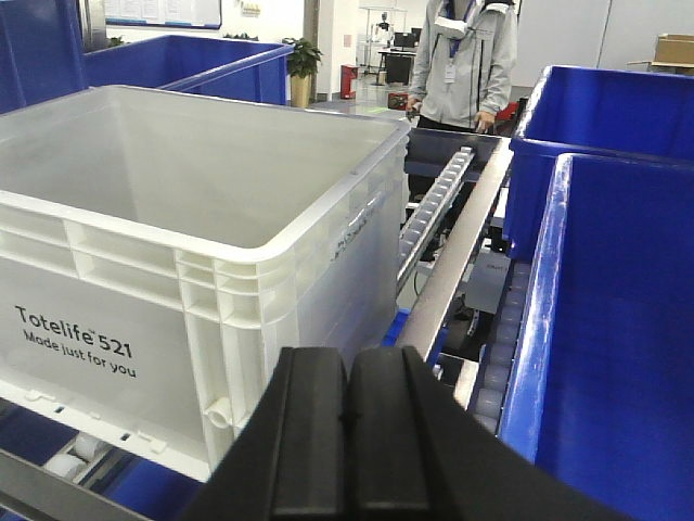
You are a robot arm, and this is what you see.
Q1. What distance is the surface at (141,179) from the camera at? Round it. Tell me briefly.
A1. It's roughly 66 centimetres from the lens.

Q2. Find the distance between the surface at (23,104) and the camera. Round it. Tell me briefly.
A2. The surface at (23,104) sits about 69 centimetres away.

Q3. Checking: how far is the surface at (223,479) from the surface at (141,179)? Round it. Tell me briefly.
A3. Straight line: 65 centimetres.

